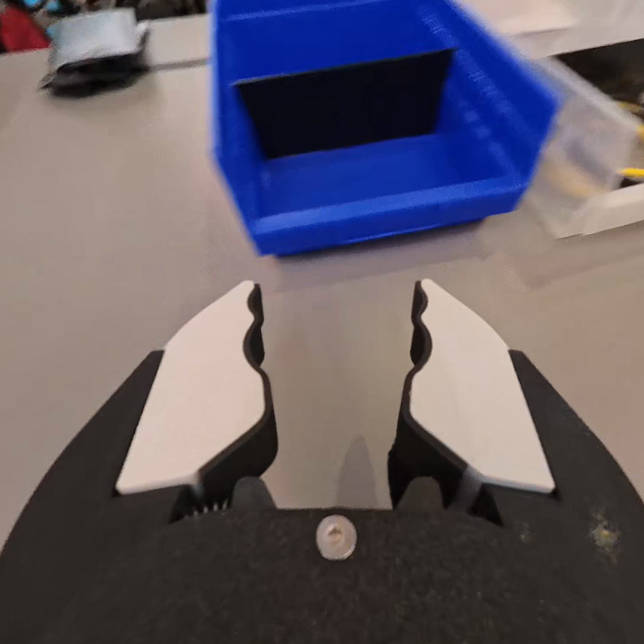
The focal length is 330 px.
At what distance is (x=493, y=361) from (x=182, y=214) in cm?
30.8

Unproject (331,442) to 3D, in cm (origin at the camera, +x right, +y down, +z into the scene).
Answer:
(0.7, 7.3, 20.5)

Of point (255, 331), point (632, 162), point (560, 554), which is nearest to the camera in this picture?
point (560, 554)

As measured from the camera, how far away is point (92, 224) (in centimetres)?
31.7

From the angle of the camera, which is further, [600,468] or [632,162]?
[632,162]

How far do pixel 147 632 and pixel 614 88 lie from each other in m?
0.49

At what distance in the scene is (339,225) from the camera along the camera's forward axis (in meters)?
0.23

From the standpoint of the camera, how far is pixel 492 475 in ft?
0.20

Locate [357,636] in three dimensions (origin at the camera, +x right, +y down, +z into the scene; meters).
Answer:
(0.005, 0.038, 0.042)

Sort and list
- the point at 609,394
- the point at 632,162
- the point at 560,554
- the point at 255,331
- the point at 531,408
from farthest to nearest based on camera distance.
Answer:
the point at 632,162 > the point at 609,394 > the point at 255,331 > the point at 531,408 > the point at 560,554

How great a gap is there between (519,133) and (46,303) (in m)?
0.38

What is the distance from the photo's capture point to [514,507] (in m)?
0.06

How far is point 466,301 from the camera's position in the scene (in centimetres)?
24.2

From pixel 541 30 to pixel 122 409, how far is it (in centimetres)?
55.3

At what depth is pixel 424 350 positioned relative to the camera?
9.0 cm

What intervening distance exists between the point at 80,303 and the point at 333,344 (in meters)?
0.20

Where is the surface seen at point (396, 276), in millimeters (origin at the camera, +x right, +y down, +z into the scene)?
(61, -36, 258)

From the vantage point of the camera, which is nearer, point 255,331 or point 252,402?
point 252,402

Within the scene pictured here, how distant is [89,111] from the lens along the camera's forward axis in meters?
0.42

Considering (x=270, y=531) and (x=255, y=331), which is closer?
(x=270, y=531)

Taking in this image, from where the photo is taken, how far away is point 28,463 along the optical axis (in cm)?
21.8

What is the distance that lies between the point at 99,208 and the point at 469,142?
349 millimetres

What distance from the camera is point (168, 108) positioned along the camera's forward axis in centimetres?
40.6
